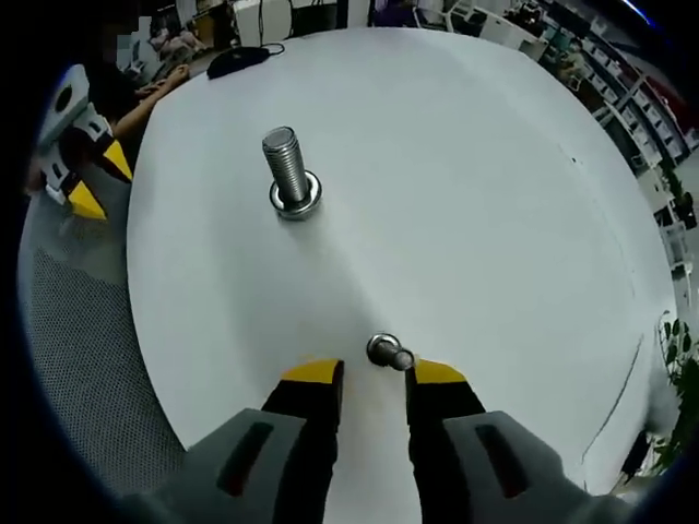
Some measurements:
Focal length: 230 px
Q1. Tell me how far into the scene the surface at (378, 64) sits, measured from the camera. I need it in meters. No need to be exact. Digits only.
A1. 0.24

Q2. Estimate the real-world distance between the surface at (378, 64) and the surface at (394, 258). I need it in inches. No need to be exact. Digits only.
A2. 12

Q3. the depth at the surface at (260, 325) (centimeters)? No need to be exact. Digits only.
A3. 14

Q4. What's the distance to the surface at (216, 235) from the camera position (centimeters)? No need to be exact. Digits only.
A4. 15

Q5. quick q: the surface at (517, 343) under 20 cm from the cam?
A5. yes

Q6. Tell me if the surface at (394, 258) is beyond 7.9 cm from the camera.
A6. yes

